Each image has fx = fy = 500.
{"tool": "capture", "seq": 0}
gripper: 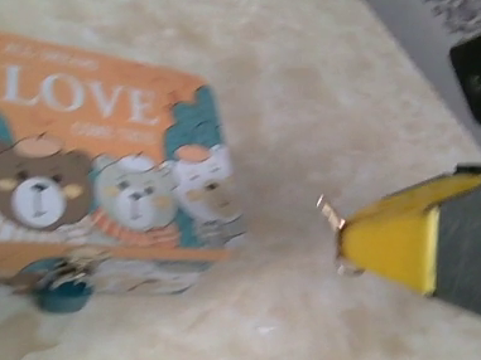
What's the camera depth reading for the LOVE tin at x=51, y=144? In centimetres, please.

25.0 cm.

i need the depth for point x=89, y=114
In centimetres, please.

The camera is 27.3 cm from point x=89, y=114.

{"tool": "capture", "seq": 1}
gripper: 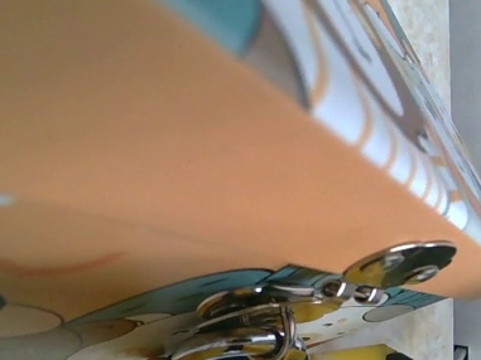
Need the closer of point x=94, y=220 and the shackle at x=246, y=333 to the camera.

Should be point x=94, y=220.

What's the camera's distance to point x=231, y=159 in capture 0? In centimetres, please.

Estimated at 41.3 cm.

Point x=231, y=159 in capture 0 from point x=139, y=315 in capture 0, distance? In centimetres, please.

Approximately 16.1 cm.

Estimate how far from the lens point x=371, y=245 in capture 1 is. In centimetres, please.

6.1 cm from the camera.

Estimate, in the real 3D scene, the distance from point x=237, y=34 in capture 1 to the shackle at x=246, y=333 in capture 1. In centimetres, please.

That's roughly 5.4 cm.

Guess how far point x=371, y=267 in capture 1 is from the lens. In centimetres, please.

Somewhere near 6.9 cm.

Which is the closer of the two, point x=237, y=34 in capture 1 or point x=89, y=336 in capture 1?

Point x=237, y=34 in capture 1 is nearer.

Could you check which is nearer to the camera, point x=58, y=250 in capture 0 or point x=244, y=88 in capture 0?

Point x=58, y=250 in capture 0 is the nearer one.

